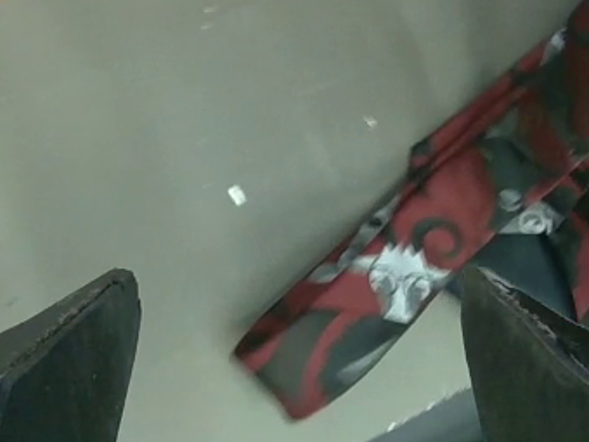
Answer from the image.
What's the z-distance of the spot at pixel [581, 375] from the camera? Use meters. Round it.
0.09
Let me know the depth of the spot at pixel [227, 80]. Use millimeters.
259
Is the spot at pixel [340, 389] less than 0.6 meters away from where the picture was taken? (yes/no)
Yes
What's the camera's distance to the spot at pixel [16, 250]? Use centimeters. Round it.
25
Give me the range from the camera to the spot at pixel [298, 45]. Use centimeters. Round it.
26
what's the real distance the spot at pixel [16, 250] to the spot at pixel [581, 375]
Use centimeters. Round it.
21
